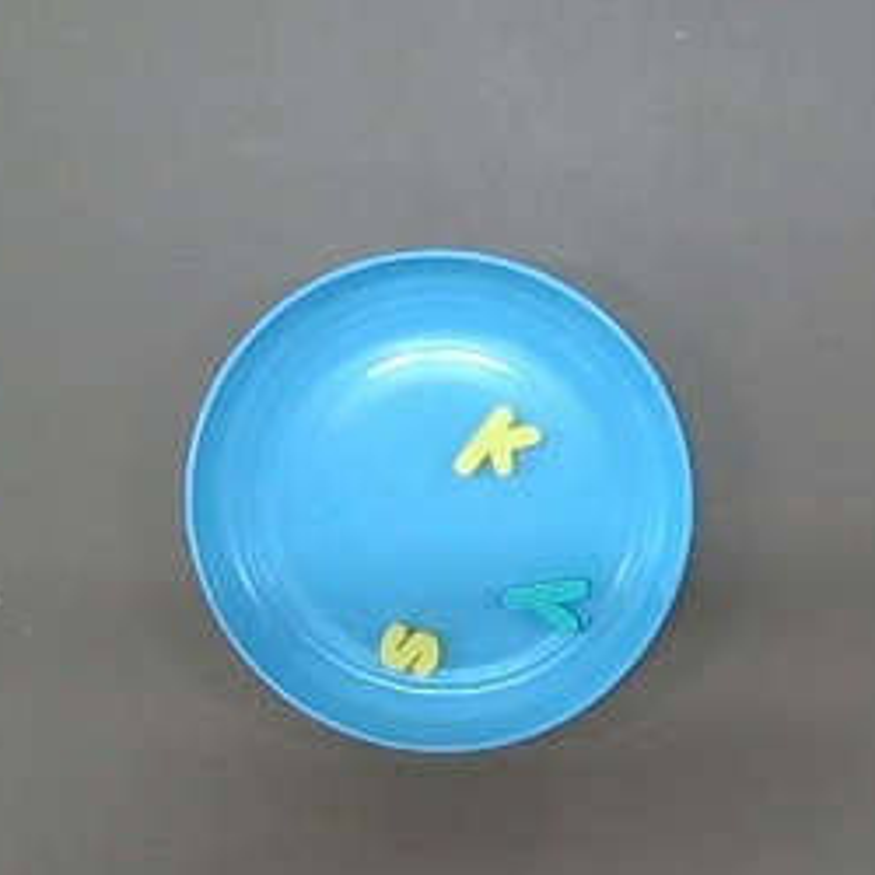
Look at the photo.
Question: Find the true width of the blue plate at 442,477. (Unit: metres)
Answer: 0.196

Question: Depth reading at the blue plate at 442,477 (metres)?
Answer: 0.545

